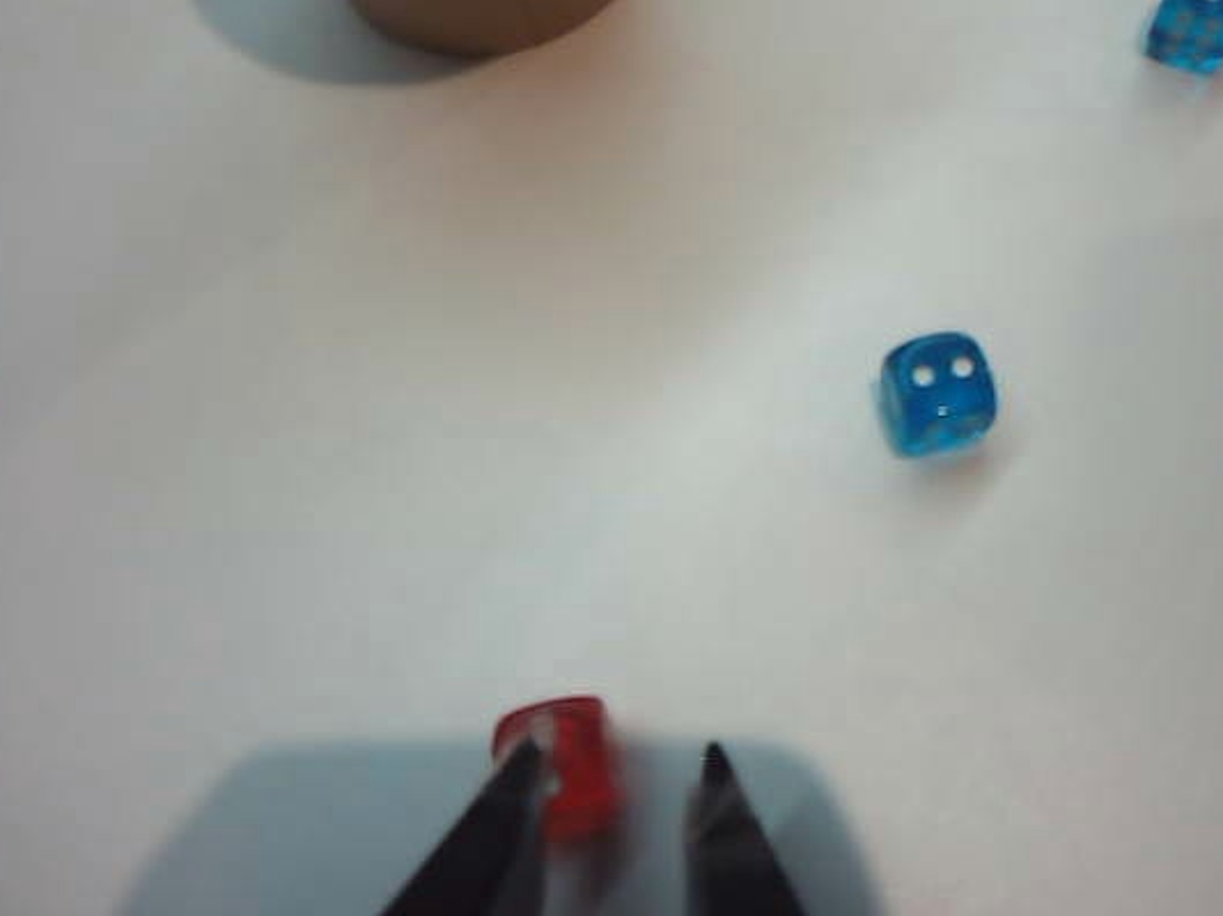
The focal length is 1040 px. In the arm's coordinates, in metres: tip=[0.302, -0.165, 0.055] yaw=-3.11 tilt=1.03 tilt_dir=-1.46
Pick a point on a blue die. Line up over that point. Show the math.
Blue die: at (1201, 10)
Spot straight below the gripper: (661, 817)
Offset right in the image ~ 0.075 m
Offset up in the image ~ 0.105 m
Image right, in the arm's axes = (cos(yaw), sin(yaw)) = (cos(-3.11), sin(-3.11)) = (-1.000, -0.032)
Image up, in the arm's axes = (-sin(yaw), cos(yaw)) = (0.032, -1.000)
Move = offset right * image right + offset up * image up = 0.075 * (-1.000, -0.032) + 0.105 * (0.032, -1.000) = (-0.072, -0.107) m
New position = tip + move = (0.302, -0.165) + (-0.072, -0.107) = (0.230, -0.272) m
Length of the move = sqrt((-0.072)**2 + (-0.107)**2) = 0.129 m
Lined up before the move (within 0.02 m)? 0.129 >= 0.02, so no
